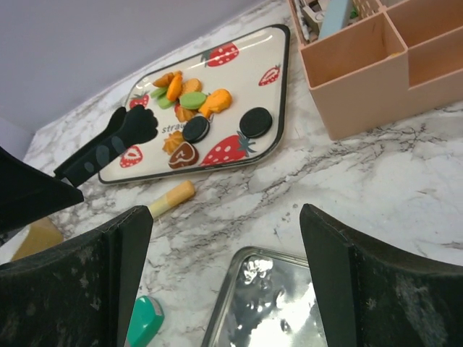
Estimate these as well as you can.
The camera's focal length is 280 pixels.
Operator: To widen the gripper's gap from the tray at pixel (262, 48), is a move to the left or to the right needed?
A. right
B. left
Robot: B
Operator: Does the black round cookie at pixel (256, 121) sit left of your fingertips?
A. No
B. Yes
Robot: A
Operator: Toward the tray at pixel (262, 48) in the image: is the black round cookie moved up or down?
A. down
B. up
Robot: B
